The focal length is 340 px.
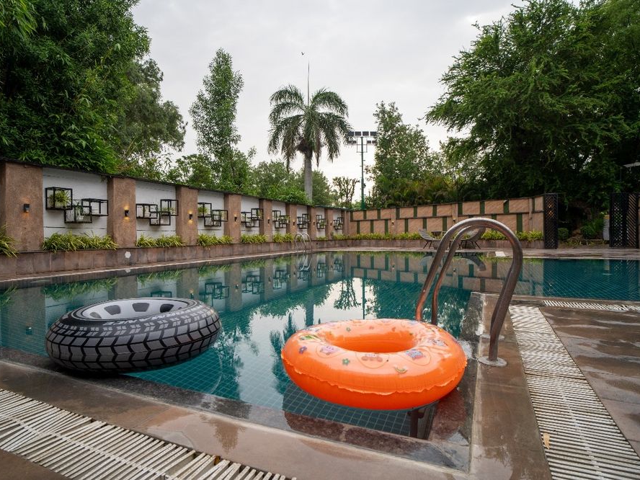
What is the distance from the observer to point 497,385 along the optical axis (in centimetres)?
202

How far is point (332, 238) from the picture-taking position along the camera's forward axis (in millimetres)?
21304

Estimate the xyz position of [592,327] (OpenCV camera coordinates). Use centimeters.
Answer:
(258, 83, 322)

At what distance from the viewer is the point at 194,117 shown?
70.5 ft

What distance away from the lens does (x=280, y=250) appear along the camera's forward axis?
16.2 meters

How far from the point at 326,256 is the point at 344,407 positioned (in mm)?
12241

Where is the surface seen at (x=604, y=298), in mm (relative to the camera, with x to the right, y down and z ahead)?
(4085, 845, 4898)

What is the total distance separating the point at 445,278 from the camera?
747 centimetres

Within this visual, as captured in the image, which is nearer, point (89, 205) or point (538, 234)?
point (89, 205)

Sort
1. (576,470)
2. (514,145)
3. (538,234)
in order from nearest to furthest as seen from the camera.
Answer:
(576,470) < (538,234) < (514,145)

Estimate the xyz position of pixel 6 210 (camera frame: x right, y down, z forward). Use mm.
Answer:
(-7370, -686, 7902)

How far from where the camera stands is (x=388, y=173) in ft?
97.8

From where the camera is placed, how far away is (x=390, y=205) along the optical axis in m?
23.7

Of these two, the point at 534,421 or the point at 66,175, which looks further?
the point at 66,175

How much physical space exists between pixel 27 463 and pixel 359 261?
36.8ft

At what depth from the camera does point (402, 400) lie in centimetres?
178

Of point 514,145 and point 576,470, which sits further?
point 514,145

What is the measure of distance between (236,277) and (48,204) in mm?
5631

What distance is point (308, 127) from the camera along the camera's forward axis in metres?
20.7

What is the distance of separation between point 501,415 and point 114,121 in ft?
52.0

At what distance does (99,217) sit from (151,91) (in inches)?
562

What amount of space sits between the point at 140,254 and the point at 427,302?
876cm

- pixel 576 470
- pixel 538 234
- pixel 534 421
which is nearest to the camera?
pixel 576 470
